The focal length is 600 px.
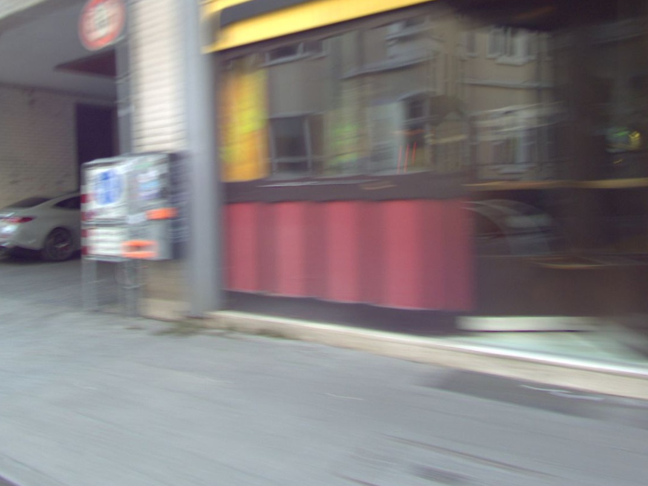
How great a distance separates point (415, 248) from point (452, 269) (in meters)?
0.31

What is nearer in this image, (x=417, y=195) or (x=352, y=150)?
(x=417, y=195)

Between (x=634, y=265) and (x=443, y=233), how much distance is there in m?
1.21

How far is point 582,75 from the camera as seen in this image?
4.74 metres

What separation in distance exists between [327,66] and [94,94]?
10.1 m

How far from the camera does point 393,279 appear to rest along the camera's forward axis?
494 centimetres

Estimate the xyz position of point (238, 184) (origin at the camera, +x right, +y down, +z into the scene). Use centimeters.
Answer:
(-83, -54, 575)

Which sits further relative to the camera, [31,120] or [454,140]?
[31,120]

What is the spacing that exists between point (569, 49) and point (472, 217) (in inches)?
57.5

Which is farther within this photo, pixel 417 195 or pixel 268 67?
pixel 268 67

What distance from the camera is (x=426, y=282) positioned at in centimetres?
480

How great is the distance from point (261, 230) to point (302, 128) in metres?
1.35

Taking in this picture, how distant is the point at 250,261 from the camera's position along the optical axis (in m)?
5.71

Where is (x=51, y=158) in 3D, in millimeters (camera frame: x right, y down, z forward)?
(-6648, -1997, 13949)

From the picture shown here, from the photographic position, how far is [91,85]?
549 inches

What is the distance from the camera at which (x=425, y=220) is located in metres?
4.76

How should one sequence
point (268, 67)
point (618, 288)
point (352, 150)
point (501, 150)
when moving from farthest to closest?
point (501, 150) > point (352, 150) > point (268, 67) > point (618, 288)

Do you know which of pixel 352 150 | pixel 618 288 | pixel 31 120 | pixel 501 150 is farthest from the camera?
pixel 31 120

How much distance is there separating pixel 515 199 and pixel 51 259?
9178 mm

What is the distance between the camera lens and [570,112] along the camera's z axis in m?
4.85

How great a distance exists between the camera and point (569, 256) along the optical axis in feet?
16.0

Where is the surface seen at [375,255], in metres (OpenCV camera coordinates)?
(0.40, 0.09, 5.00)

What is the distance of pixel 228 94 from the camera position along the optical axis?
227 inches
